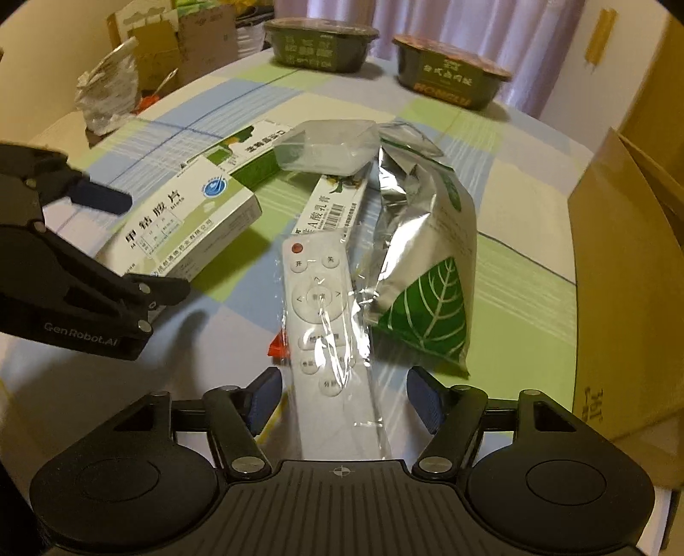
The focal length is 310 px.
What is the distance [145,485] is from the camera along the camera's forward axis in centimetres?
4.4

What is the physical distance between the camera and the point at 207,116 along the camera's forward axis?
349 millimetres

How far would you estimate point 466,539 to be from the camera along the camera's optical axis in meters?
0.038

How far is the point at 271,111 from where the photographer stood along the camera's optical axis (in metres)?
0.361

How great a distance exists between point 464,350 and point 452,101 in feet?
1.468

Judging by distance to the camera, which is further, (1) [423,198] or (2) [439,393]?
(1) [423,198]

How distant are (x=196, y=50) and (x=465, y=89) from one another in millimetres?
1013

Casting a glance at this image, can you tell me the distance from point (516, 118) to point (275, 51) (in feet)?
1.526

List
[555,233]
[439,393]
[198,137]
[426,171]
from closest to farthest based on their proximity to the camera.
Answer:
[439,393], [426,171], [555,233], [198,137]

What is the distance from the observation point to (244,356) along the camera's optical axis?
7.40 inches

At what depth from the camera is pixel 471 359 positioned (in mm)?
204

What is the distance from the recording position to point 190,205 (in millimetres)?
192

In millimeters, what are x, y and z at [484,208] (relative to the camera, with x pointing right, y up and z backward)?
(147, 90, -297)

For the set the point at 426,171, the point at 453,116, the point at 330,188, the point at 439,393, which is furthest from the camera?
the point at 453,116

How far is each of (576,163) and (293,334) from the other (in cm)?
58.3

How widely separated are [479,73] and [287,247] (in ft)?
1.470

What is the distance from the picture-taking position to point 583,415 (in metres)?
0.168

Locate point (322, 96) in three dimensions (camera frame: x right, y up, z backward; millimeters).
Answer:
(-27, 290, -400)

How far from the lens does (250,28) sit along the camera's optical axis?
1.017 metres

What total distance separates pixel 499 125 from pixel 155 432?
577 mm

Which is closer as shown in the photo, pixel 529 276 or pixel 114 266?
pixel 114 266

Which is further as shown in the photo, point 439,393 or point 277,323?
point 277,323

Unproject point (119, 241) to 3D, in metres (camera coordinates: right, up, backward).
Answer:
(-0.155, 0.038, -0.182)
